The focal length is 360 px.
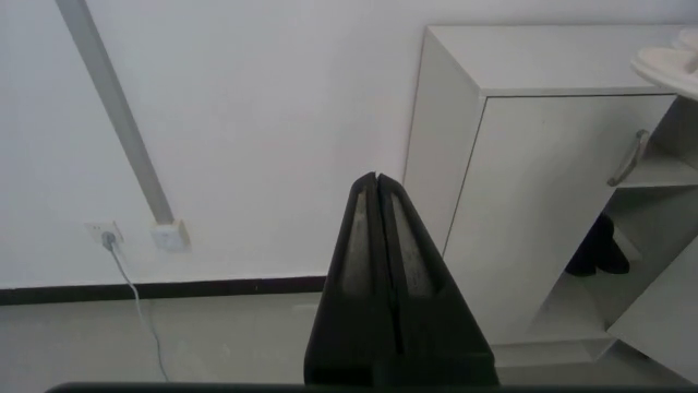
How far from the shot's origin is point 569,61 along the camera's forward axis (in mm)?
458

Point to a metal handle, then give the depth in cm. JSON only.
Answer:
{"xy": [633, 162], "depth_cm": 47.5}

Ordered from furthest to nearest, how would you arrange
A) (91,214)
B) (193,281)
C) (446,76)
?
1. (193,281)
2. (91,214)
3. (446,76)

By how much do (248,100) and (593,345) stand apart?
1.052m

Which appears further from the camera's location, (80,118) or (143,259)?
(143,259)

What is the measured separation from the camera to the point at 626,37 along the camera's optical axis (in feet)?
1.843

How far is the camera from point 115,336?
98.0 centimetres

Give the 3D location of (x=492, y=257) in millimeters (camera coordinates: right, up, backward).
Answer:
(242, -92, -594)

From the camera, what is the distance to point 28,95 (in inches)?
25.72

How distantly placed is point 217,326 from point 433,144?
30.99 inches

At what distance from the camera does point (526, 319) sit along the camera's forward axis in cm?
77.8

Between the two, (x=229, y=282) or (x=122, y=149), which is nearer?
(x=122, y=149)

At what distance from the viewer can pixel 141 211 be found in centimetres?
83.8

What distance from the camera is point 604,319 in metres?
0.866

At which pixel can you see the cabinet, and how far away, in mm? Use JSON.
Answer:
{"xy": [524, 164], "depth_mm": 464}

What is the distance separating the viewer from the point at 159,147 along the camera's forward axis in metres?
0.733

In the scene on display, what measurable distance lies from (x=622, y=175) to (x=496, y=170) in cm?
19.0

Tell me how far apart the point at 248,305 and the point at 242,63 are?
0.687m

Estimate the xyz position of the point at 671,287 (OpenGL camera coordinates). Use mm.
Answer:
(646, -171, -706)
